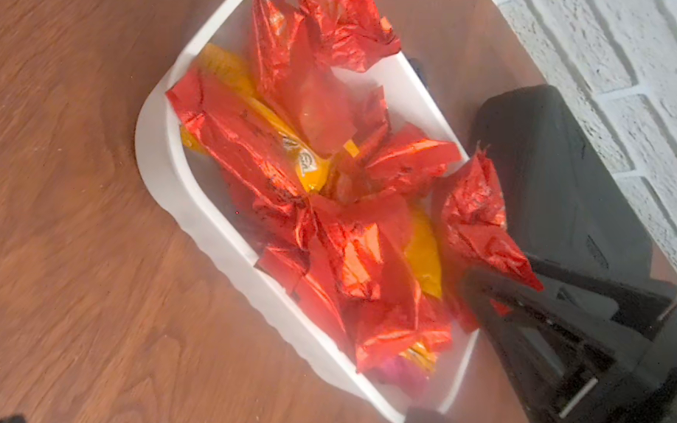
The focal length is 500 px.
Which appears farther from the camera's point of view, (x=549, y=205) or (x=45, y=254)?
(x=549, y=205)

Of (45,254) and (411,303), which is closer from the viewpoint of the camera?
(45,254)

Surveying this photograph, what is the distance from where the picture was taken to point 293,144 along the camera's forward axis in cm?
25.7

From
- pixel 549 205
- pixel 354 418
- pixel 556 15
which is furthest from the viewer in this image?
pixel 556 15

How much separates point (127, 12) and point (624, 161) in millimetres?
672

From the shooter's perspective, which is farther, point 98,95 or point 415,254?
point 415,254

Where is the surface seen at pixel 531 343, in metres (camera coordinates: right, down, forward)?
(0.099, 0.064, 0.312)

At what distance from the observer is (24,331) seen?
0.21 m

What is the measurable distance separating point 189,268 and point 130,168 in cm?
6.4

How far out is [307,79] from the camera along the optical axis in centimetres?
25.1

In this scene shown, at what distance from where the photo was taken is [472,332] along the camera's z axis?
13.34 inches

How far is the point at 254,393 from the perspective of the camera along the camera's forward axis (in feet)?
1.00

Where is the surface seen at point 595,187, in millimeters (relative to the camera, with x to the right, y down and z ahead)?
(220, -25, 510)

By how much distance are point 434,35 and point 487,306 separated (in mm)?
253

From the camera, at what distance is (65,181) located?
22.4cm

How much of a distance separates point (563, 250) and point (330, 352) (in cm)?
27.2

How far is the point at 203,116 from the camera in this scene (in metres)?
0.20

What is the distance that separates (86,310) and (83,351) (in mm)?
18

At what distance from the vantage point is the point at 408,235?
0.28 m

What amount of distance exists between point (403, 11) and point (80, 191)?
319mm

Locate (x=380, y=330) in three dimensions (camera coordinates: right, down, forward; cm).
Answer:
(1.7, 5.2, 25.7)

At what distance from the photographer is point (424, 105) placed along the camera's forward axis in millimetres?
332

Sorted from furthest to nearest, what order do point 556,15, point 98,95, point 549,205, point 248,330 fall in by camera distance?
point 556,15
point 549,205
point 248,330
point 98,95
